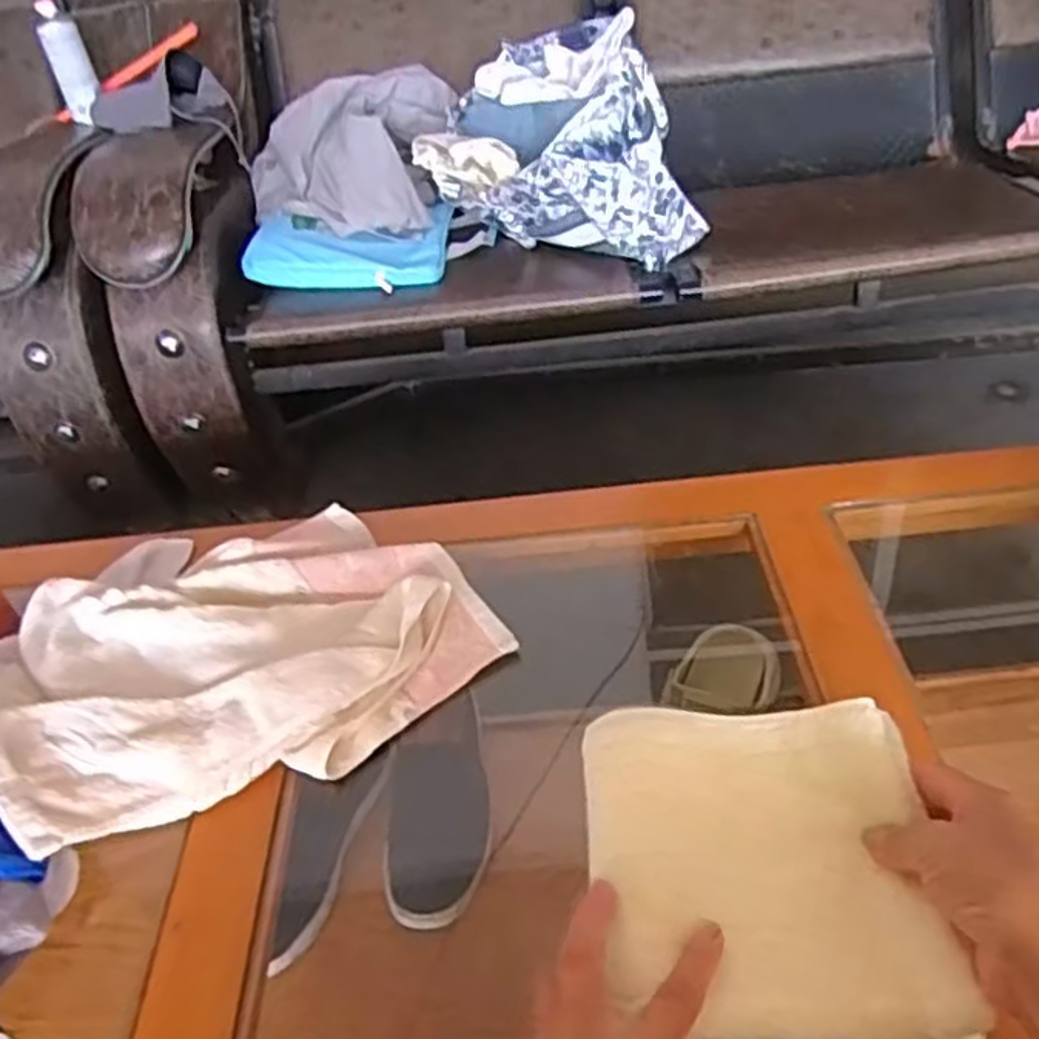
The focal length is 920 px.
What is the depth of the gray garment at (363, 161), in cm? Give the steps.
Edge pixels: (269, 129), (446, 129)
Actual size ≈ 26.1 cm
Size in the image = 446 − 269 = 177 px
Depth = focal length × actual size ÷ size in the image = 920 × 26.1 ÷ 177 = 135.7 cm
